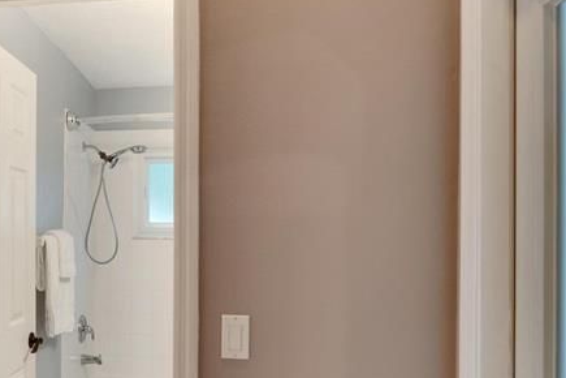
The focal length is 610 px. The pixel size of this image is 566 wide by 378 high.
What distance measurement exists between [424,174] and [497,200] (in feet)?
0.56

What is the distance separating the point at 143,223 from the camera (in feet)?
13.9

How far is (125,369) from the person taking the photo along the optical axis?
415 centimetres

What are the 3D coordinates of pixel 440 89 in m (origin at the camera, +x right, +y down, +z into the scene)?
(0.33, -0.22, 1.53)

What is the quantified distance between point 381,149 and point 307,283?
0.35 metres

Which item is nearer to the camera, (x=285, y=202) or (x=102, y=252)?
(x=285, y=202)

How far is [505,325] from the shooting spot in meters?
1.39

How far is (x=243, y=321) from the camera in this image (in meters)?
1.47

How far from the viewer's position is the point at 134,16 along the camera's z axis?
292cm

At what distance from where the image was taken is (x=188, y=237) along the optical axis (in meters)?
1.45

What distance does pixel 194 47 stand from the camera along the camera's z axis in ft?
4.84

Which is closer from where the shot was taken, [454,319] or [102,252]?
[454,319]

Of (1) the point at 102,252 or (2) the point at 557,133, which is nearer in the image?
(2) the point at 557,133

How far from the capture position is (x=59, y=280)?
2956 mm

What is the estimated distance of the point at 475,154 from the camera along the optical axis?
1428 millimetres

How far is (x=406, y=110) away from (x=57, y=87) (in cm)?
240

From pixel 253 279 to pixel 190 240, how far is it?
0.18 m

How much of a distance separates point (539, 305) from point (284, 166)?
1.91 ft

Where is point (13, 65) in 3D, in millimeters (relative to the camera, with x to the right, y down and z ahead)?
(-967, -448, 2070)

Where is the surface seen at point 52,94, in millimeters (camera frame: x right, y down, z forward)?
(-1270, -527, 3215)

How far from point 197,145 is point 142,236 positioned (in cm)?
293
